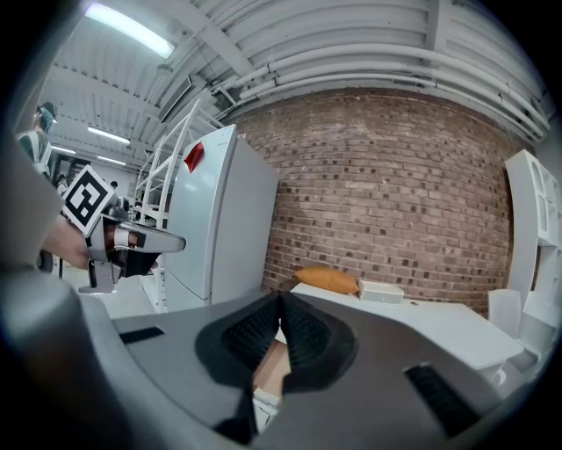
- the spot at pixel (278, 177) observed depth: 40.5 inches
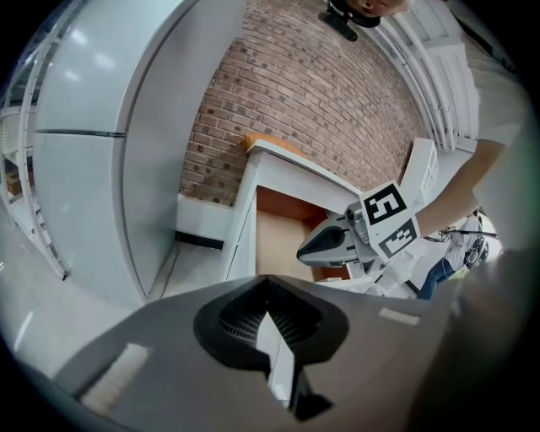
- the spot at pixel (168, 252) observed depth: 28.0 inches
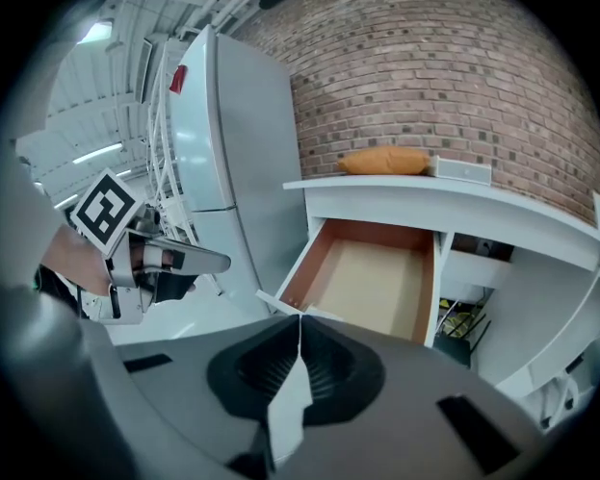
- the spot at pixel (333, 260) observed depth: 16.8 inches
